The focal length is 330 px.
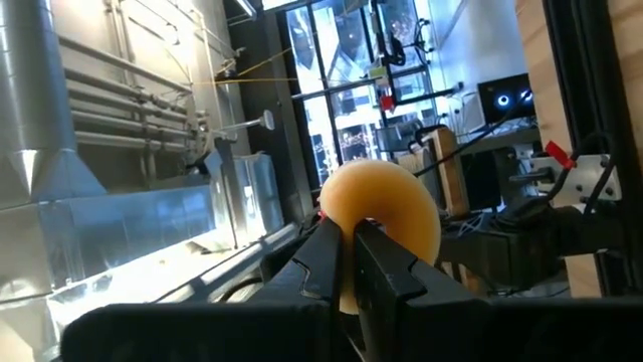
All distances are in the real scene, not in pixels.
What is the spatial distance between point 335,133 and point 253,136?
120.0cm

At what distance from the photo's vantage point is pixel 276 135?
4.643 m

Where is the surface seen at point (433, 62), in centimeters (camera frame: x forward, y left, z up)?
(420.7, -147.9, 150.2)

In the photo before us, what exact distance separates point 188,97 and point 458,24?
9.651ft

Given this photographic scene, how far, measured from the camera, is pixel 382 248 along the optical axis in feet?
0.267

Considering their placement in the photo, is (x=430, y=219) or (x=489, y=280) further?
(x=489, y=280)

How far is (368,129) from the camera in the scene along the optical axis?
14.338ft

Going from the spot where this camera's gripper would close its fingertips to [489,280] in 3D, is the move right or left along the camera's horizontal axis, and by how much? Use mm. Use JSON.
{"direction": "right", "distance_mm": 186}

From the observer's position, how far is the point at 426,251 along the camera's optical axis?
10.0cm

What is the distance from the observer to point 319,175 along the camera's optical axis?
4537mm

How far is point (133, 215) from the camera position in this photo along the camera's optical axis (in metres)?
1.966

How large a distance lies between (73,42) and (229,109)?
2300 millimetres

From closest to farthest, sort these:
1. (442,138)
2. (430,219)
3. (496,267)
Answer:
(430,219) < (496,267) < (442,138)

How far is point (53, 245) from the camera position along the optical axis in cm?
145.6

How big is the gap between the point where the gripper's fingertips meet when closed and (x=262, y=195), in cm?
432.7

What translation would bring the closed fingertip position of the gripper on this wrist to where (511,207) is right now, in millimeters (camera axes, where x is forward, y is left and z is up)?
(275, -218, -15)

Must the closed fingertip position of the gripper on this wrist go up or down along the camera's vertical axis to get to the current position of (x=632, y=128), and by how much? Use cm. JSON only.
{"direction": "up", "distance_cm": 7.0}

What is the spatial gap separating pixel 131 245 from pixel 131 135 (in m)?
1.176

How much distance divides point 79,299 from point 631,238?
1996mm

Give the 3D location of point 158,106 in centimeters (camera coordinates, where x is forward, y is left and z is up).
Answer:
(306.6, 151.7, 68.8)

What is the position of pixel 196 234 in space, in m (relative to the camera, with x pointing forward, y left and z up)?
(2.598, 0.978, -0.443)

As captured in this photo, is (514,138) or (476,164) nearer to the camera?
(514,138)

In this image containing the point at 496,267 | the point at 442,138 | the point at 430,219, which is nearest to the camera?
the point at 430,219

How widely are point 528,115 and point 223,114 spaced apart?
11.759 ft

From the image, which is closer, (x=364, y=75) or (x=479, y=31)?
(x=479, y=31)

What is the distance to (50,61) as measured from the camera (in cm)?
162.6

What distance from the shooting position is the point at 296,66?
15.003 feet
